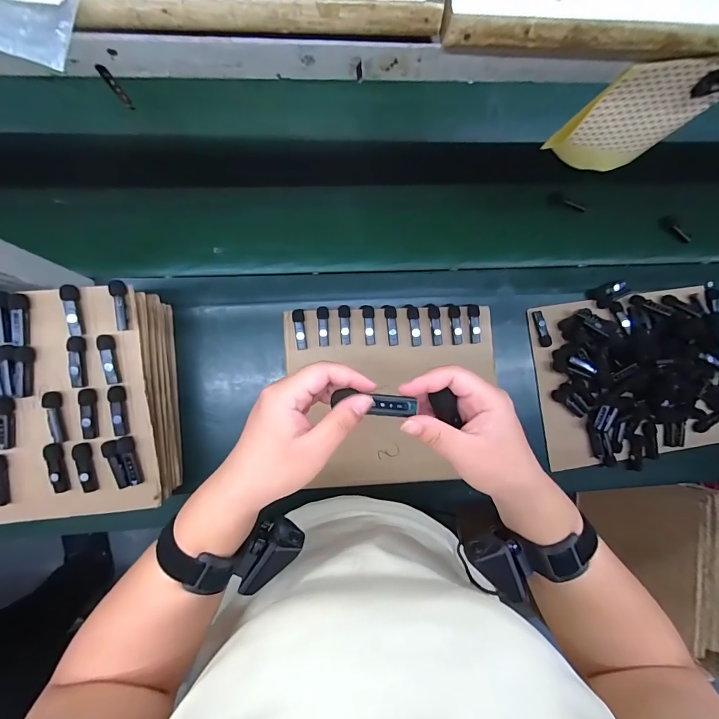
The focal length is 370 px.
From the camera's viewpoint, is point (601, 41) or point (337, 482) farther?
point (337, 482)

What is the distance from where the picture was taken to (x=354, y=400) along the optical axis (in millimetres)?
259

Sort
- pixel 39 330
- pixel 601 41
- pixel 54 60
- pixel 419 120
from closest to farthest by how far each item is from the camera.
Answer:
1. pixel 54 60
2. pixel 601 41
3. pixel 39 330
4. pixel 419 120

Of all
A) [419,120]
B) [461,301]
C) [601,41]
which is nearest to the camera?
[601,41]

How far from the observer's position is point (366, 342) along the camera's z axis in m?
0.603

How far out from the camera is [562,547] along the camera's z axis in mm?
284

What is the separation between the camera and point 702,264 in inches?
28.11

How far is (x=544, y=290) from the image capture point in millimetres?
694

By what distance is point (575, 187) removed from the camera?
26.42 inches

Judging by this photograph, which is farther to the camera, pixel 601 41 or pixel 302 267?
pixel 302 267

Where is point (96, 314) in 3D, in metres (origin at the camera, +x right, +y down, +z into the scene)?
(-0.346, -0.059, 0.483)

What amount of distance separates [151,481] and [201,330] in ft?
0.818

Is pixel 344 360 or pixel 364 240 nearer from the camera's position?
pixel 344 360

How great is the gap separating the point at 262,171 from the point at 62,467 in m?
0.600

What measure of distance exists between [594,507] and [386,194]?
2.678 feet

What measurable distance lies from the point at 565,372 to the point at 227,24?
0.651 meters

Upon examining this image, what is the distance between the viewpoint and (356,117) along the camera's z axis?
2.427 ft

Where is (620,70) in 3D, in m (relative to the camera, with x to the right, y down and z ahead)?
(0.170, -0.188, 0.240)

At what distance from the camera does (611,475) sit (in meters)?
0.678

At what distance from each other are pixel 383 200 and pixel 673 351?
1.942 feet

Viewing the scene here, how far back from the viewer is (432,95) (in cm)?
69.5

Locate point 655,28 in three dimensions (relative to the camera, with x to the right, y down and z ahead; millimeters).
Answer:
(166, -186, 206)

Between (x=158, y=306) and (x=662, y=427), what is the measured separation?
0.882 meters
